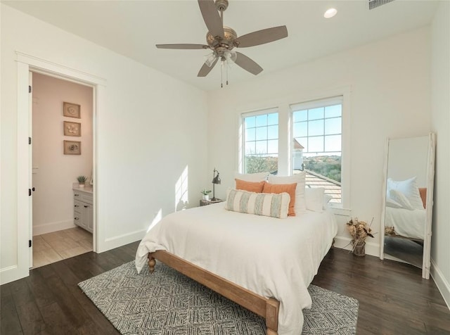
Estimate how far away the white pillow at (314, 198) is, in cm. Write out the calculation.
Edges: (314, 187), (315, 211)
Real span ≈ 31.6 cm
Span in the image = √((315 - 314)² + (211 - 187)²) = 24 px
Focal length ≈ 210 px
Depth = focal length · real span / span in the image = 210 · 31.6 / 24 = 276.5 cm
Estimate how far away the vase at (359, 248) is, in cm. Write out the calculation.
Edges: (361, 241), (361, 256)
Real span ≈ 20.6 cm
Span in the image = 256 - 241 = 15 px
Depth = focal length · real span / span in the image = 210 · 20.6 / 15 = 288.4 cm
